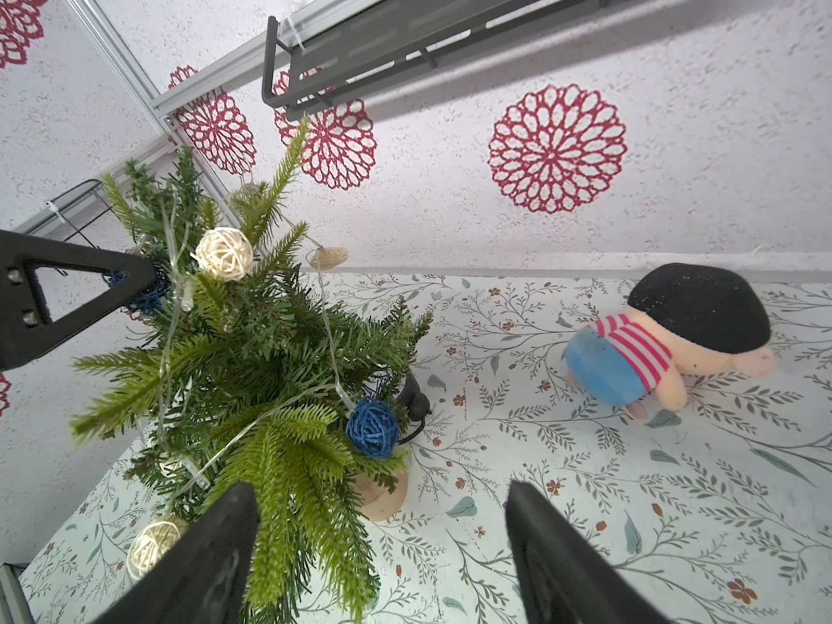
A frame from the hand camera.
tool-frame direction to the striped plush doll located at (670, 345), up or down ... down
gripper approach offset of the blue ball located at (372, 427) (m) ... 0.084
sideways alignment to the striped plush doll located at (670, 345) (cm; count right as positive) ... 28.3
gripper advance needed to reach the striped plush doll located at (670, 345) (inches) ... 9.1
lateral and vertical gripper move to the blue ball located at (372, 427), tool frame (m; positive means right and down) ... -0.007, 0.057
